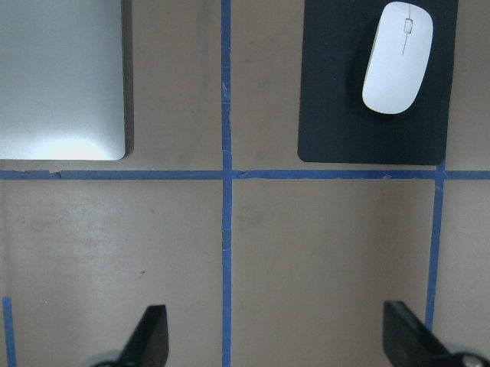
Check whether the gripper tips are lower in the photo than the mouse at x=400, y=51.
yes
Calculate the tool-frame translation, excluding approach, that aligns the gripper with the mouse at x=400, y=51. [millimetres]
right by 143mm, up by 168mm
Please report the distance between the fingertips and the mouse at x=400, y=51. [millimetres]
312mm
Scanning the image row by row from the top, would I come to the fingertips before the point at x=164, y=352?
yes
